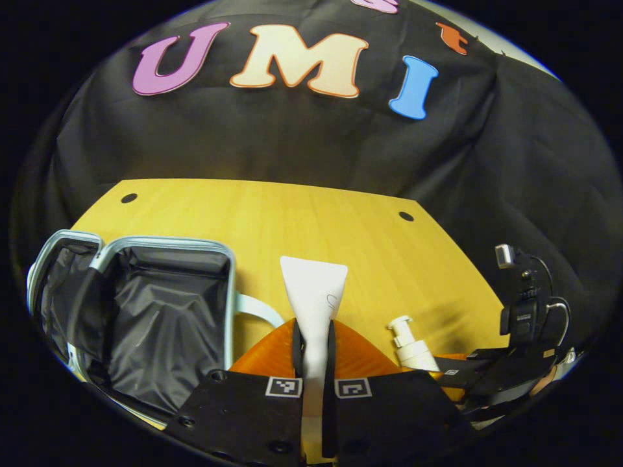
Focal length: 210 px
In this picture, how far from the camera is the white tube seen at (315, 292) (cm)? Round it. I'd say 14 cm.
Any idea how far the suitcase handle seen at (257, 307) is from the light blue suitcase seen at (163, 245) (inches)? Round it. The distance is about 7 in.
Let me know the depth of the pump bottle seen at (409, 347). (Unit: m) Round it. Maybe 0.23 m.
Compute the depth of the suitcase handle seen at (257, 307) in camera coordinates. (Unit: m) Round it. 0.23 m.
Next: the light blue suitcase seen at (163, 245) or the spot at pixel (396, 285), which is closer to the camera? It's the light blue suitcase seen at (163, 245).
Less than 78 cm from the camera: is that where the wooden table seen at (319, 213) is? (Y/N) Y.
